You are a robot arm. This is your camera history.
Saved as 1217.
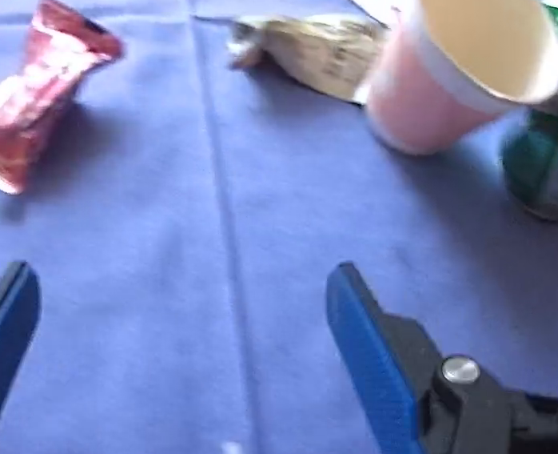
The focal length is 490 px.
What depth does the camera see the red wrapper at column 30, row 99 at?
175mm
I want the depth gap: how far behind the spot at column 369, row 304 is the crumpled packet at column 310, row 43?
133mm
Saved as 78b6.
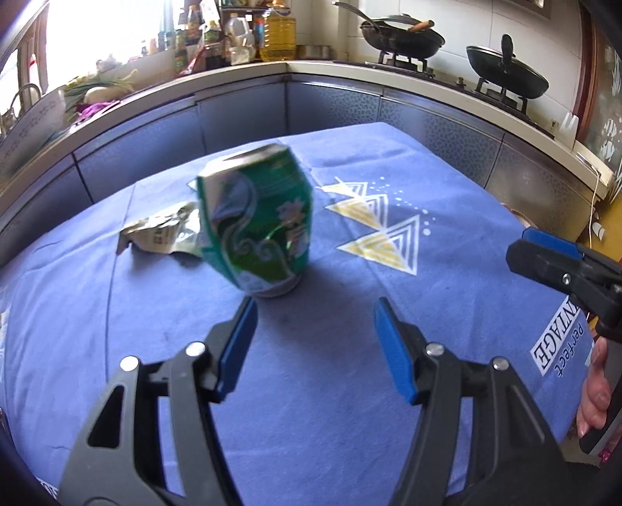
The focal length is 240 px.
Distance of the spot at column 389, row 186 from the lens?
284mm
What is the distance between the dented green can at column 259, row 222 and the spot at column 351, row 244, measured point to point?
102mm
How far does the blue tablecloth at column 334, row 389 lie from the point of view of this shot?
141mm
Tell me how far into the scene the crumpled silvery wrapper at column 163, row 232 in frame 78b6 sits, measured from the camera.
211mm
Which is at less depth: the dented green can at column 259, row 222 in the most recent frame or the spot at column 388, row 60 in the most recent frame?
the dented green can at column 259, row 222 in the most recent frame
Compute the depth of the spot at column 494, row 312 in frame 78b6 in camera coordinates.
177mm
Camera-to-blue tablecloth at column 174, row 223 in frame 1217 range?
185mm
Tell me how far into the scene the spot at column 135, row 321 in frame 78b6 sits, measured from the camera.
160mm
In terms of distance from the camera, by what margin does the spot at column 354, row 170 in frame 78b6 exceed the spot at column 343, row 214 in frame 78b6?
61mm
